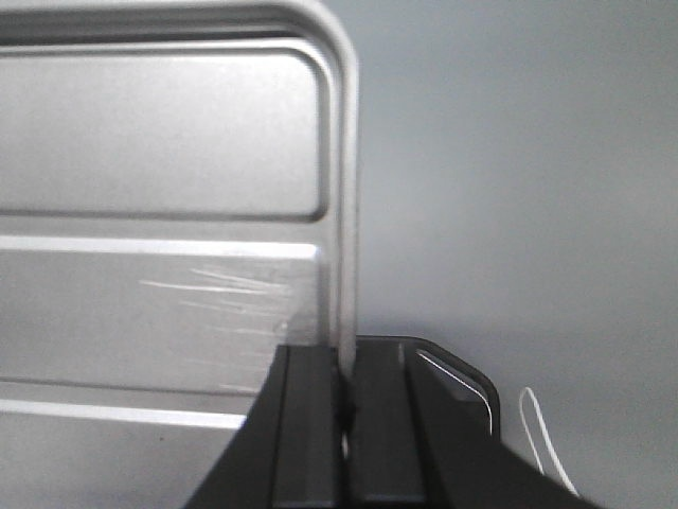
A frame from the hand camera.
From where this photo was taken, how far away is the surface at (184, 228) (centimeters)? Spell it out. thirteen centimetres
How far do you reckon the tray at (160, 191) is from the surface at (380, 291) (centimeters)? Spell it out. ninety-three centimetres
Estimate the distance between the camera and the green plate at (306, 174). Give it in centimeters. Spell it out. not in this picture
